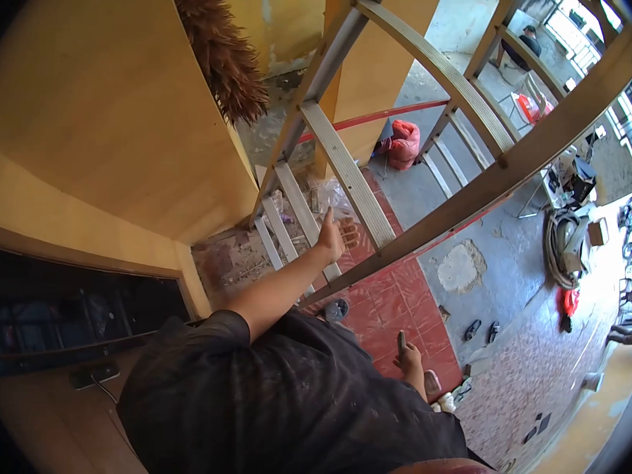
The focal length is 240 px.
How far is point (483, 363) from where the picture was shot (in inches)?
54.52

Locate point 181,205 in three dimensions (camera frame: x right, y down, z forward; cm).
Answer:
(-56.8, -13.1, 90.9)

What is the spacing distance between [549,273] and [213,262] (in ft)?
9.774

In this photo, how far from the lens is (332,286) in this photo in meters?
0.710

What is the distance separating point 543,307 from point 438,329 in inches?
56.83

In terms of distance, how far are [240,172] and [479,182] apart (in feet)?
2.933

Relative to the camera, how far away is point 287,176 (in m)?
0.775

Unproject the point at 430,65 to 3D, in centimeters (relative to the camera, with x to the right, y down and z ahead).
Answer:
(13.7, -20.6, 21.3)

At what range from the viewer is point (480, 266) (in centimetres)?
159.3

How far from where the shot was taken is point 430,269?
1.557m

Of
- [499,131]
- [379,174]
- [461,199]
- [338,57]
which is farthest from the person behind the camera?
[379,174]

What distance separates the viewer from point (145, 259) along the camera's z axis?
0.888m

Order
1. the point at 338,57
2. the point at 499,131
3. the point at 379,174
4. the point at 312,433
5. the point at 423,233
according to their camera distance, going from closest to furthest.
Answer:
the point at 312,433 → the point at 499,131 → the point at 423,233 → the point at 338,57 → the point at 379,174

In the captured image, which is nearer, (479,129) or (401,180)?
(479,129)

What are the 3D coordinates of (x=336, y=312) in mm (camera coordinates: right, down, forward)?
(118, 445, 1375)

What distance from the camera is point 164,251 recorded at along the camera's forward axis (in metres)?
1.114

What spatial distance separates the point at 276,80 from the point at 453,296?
221.4cm

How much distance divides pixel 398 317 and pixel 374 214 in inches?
47.49

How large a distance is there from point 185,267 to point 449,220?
1.454 metres

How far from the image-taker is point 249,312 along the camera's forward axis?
1.303 feet

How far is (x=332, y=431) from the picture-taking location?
14.5 cm

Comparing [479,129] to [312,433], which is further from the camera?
[479,129]

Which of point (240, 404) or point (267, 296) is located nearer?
point (240, 404)
